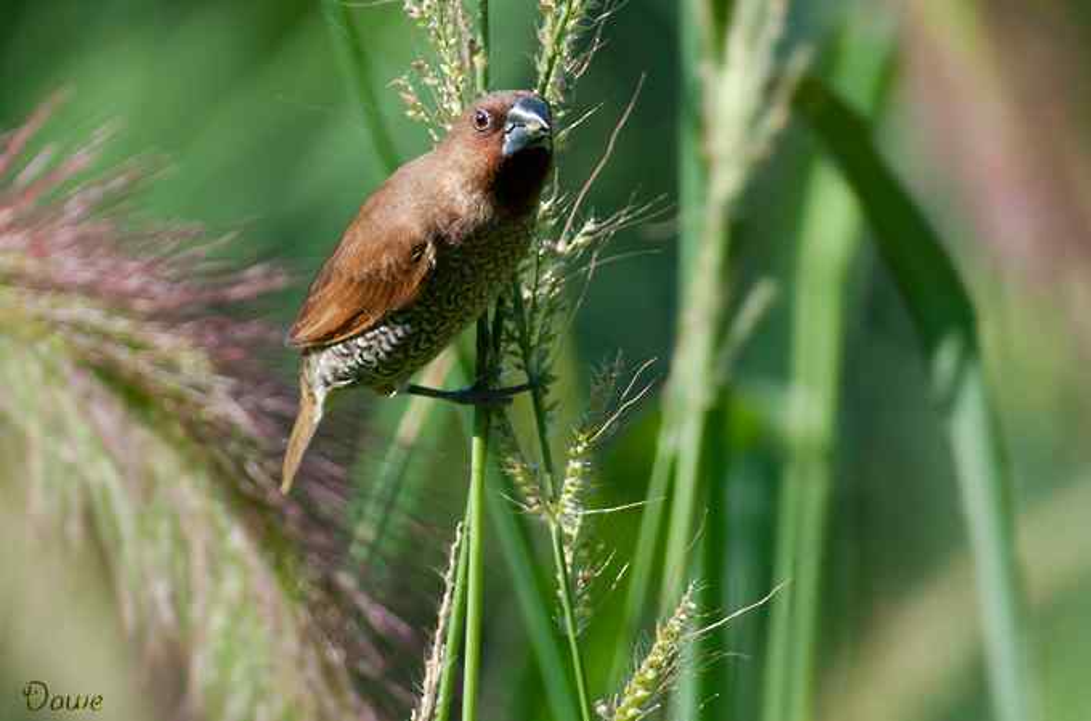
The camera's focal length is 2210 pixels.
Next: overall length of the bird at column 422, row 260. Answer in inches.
4.1 inches

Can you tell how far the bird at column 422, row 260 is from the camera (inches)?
19.3 inches

